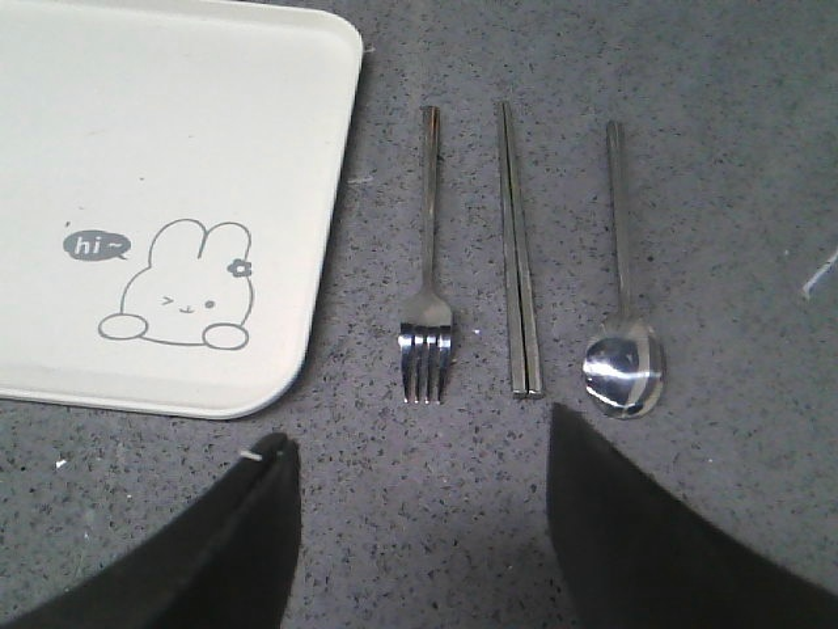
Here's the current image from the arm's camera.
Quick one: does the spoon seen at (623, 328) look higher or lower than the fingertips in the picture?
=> In the picture, the spoon seen at (623, 328) appears higher than the fingertips.
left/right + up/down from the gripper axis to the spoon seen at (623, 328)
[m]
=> Shift 0.096 m to the right and 0.051 m down.
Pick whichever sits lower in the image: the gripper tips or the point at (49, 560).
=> The point at (49, 560) is lower in the image.
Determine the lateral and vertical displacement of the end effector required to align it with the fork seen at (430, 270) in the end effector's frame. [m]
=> The sideways and vertical offset from the gripper's axis to the fork seen at (430, 270) is 0.003 m to the right and 0.028 m down.
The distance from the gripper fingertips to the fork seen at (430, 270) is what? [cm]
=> About 20.9 cm.
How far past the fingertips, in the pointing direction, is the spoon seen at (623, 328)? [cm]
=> 18.9 cm.
